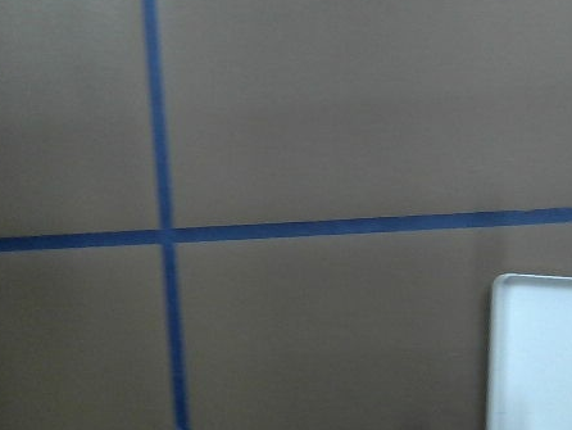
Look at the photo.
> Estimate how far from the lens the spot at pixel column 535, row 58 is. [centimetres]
roughly 38.0 cm
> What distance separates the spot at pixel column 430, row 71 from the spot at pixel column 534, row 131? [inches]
roughly 3.1 in
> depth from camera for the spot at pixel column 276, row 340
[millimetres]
roughly 398 mm
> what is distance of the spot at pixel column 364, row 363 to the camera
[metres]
roughly 0.387 m
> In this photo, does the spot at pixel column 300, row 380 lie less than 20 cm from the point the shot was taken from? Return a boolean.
false
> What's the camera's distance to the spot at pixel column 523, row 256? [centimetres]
roughly 37.4 cm
